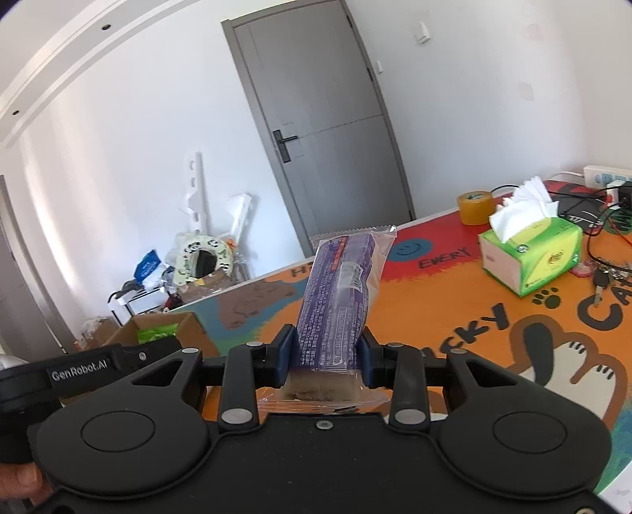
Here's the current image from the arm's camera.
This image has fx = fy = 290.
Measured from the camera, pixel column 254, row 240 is 7 ft away.
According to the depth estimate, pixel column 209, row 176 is 6 ft from the camera.
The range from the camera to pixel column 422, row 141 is 5 ft.
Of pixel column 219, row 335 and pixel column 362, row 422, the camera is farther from pixel column 219, row 335.
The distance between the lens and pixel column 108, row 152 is 5 ft.
